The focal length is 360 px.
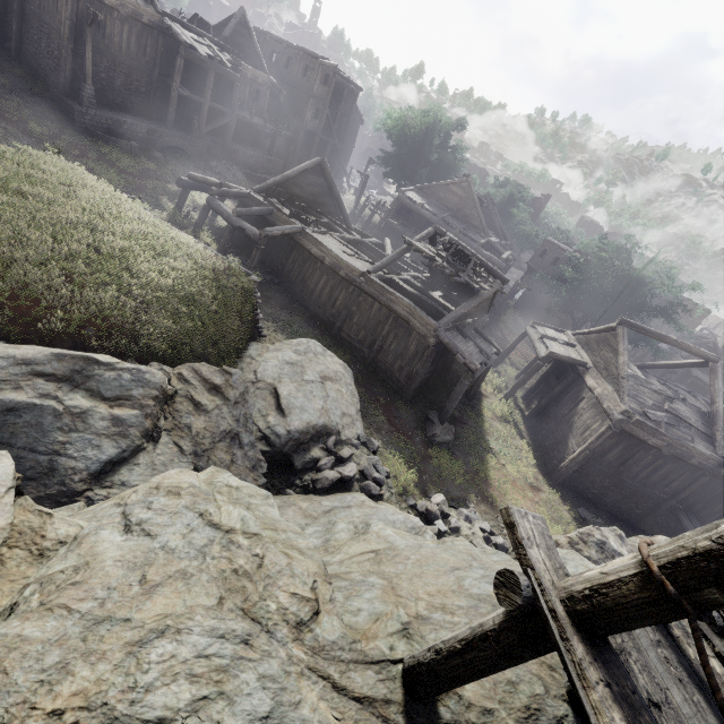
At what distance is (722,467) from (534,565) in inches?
777

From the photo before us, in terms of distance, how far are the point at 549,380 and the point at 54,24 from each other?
35.2 m

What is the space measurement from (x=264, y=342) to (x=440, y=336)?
25.1 ft

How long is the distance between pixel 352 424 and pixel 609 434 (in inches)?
472

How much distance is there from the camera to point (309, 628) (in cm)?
440

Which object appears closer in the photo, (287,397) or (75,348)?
(75,348)

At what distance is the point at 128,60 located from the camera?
74.7ft

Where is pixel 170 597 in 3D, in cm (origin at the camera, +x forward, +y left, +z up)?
(410, 217, -267)

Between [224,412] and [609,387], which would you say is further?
[609,387]

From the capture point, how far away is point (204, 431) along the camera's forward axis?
8.56 m

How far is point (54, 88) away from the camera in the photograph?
21.3 m

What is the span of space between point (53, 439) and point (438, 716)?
7445 millimetres

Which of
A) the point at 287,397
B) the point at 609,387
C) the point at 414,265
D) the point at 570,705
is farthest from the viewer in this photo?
the point at 414,265

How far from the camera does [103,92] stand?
74.9ft

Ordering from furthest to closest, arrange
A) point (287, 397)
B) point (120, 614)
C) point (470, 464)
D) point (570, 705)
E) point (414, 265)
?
point (414, 265), point (470, 464), point (287, 397), point (570, 705), point (120, 614)

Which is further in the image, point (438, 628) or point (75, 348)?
point (75, 348)

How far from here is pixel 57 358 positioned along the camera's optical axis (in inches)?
274

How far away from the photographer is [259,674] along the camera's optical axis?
3852 mm

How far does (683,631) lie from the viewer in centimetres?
342

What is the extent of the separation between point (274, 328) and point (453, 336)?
8214 mm

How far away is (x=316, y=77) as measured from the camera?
109ft

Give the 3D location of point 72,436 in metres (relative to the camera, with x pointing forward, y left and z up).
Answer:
(6.78, 5.41, -1.39)

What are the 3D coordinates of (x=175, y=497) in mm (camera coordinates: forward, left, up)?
(5117, 2631, -1911)
